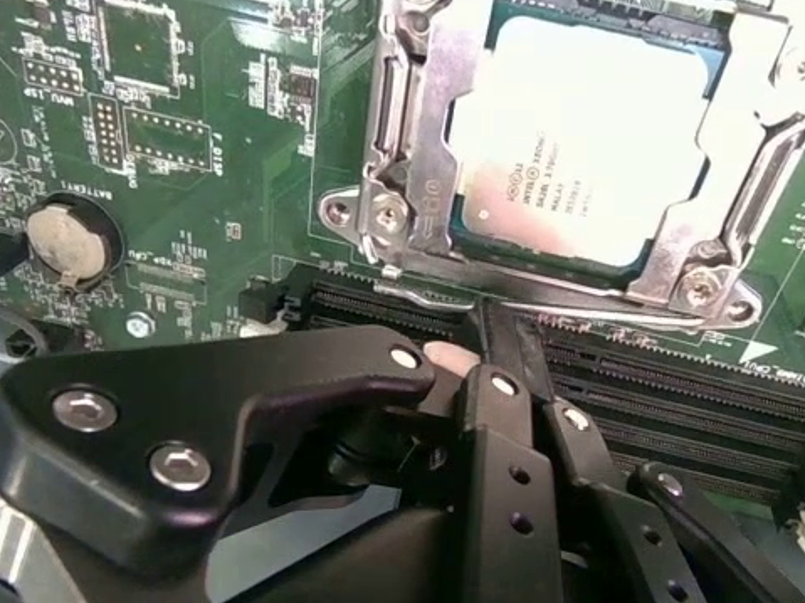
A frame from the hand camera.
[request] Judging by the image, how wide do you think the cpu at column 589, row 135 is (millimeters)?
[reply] approx. 49mm
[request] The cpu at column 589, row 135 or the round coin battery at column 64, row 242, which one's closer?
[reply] the cpu
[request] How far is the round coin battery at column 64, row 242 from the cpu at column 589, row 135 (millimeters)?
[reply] approx. 128mm
